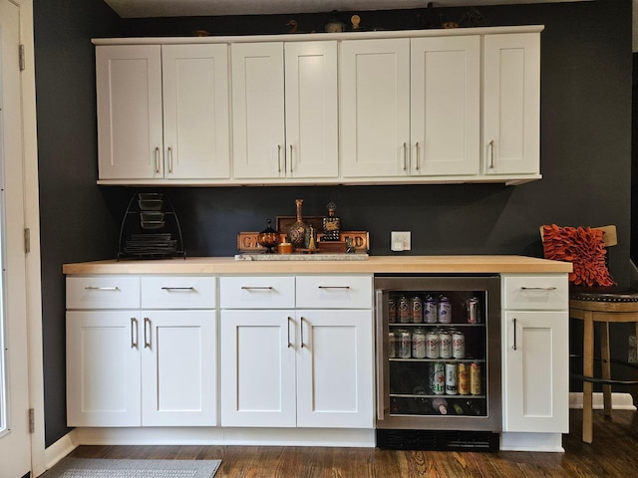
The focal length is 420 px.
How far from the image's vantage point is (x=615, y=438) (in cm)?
231

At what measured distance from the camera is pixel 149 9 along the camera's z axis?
2.72m

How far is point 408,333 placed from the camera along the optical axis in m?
2.28

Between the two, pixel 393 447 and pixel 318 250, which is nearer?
pixel 393 447

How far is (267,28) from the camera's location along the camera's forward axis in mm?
2795

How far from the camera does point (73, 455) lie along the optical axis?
219 cm

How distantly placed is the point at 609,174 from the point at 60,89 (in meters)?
3.30

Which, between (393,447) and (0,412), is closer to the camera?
(0,412)

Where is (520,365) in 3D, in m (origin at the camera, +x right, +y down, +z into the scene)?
(1.03, 0.65, 2.13)

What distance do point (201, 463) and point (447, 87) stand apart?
243 centimetres

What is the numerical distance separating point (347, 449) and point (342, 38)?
7.57ft

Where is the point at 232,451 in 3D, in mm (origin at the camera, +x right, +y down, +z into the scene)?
(-456, 1127, 2213)

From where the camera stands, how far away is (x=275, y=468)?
2.05m

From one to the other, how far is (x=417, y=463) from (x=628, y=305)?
1.34 metres

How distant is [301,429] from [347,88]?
1942 millimetres

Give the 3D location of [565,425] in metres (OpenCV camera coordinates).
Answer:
(1.26, 0.95, 2.13)

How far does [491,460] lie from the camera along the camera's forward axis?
211 centimetres

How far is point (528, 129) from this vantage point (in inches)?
94.3

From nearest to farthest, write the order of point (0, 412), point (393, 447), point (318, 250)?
point (0, 412)
point (393, 447)
point (318, 250)

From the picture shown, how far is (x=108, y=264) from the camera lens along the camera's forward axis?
2256 millimetres

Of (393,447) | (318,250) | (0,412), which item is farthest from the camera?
(318,250)

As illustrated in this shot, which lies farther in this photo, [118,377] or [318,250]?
[318,250]

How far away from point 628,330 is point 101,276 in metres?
3.23
